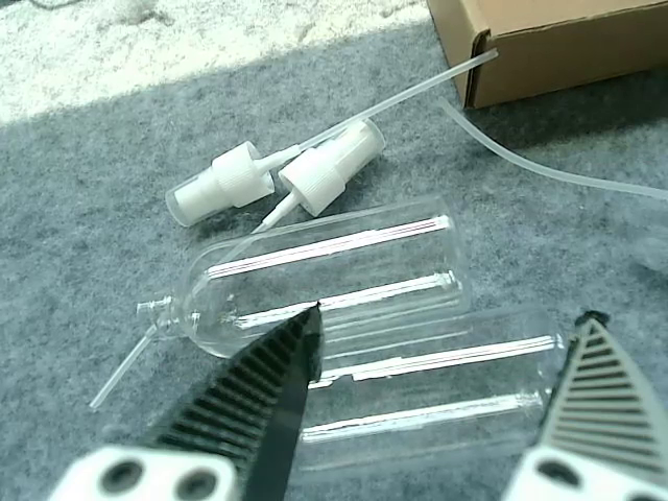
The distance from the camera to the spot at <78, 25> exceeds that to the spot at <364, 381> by 89 millimetres.
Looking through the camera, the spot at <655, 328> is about 159 millimetres away.
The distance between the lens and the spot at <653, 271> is 166 millimetres.
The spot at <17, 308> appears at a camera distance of 203 millimetres.
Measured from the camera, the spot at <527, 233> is 178 millimetres away.
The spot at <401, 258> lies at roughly 182 millimetres from the camera.
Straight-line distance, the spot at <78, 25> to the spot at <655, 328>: 306 millimetres.
